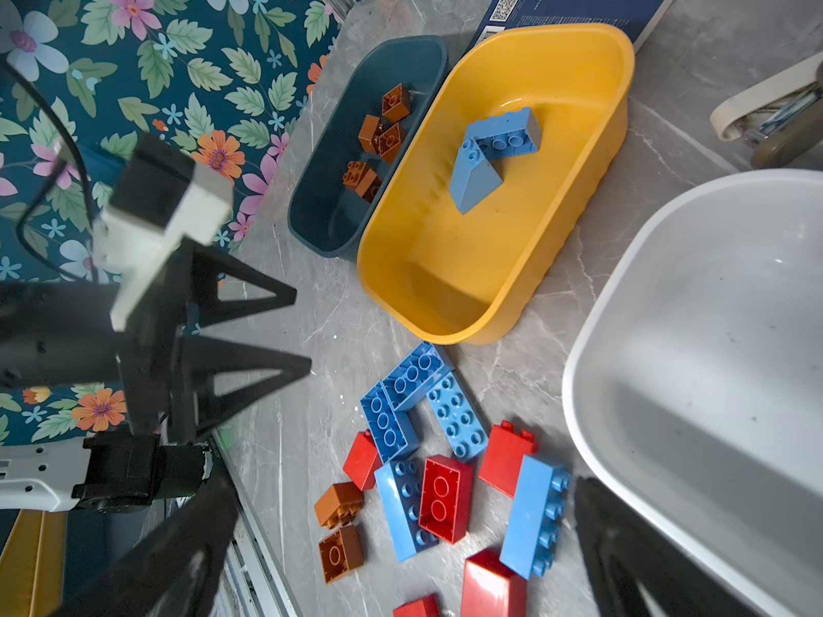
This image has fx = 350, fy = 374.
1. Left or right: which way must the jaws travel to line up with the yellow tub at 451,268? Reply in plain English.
Relative to my fingers, the yellow tub is on my right.
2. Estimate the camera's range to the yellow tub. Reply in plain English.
From the viewpoint of this photo, the yellow tub is 0.335 m away.
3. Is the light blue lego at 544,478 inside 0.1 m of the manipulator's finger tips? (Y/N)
N
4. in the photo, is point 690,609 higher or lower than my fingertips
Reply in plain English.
Point 690,609 is lower in the photo.
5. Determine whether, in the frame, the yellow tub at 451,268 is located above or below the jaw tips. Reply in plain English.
The yellow tub at 451,268 appears above the jaw tips in the frame.
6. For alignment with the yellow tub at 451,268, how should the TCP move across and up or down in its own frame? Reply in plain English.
To center the yellow tub at 451,268 on the tool axis, the gripper moves 0.055 m right and 0.036 m down.
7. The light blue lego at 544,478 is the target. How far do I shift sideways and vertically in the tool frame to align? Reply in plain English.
To line the gripper up with the light blue lego at 544,478 in its own frame, it should move 0.093 m right and 0.102 m down.
